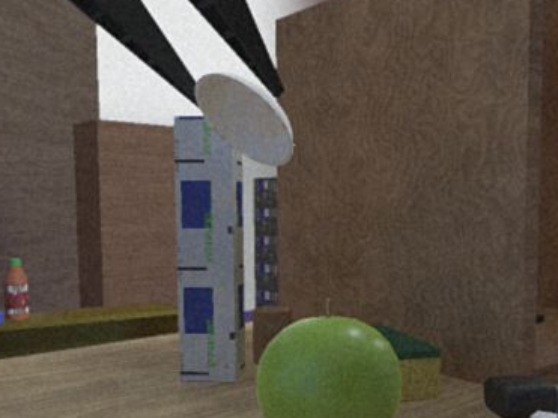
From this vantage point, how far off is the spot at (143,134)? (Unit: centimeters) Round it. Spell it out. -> two hundred forty-seven centimetres
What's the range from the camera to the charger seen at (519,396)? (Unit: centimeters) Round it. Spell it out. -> forty-one centimetres
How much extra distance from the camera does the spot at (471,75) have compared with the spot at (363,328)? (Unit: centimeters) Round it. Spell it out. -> fifteen centimetres
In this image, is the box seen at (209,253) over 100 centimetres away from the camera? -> no
